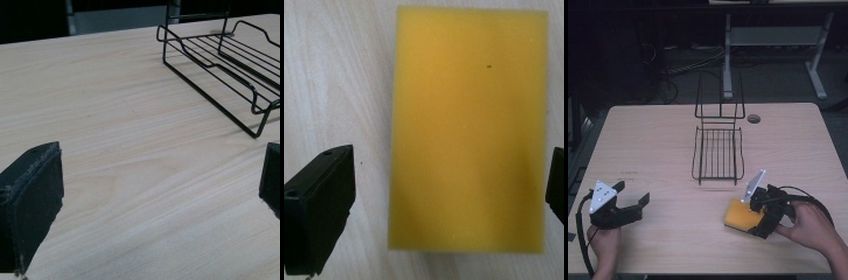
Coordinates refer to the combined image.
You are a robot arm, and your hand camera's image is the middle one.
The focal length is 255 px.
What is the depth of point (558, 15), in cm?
14.9
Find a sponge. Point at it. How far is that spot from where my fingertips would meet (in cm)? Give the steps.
Where the fingertips would meet: pixel (445, 154), depth ≈ 11.2 cm
Sponge: pixel (468, 127), depth ≈ 11.7 cm
Forward = object depth − fingertip depth = 11.7 − 11.2 = 0.5 cm
Right of the fingertips ≈ 1.1 cm
Down from the fingertips ≈ -1.2 cm
Distance = √(forward² + right² + down²) = √(0.5² + 1.1² + (-1.2)²) = 1.7 cm
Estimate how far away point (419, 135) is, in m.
0.118
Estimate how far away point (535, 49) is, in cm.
11.8
